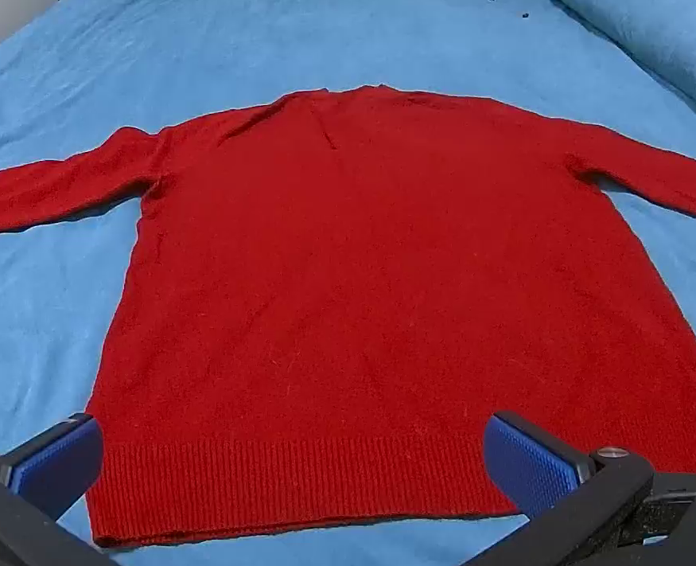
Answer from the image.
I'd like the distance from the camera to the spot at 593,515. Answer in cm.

about 7.6 centimeters

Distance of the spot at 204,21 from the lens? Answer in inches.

about 37.4 inches

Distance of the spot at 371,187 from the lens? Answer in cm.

about 53.9 centimeters

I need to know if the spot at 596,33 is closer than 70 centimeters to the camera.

no

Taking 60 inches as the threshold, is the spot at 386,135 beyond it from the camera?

no

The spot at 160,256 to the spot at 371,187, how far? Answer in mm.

about 205 millimeters

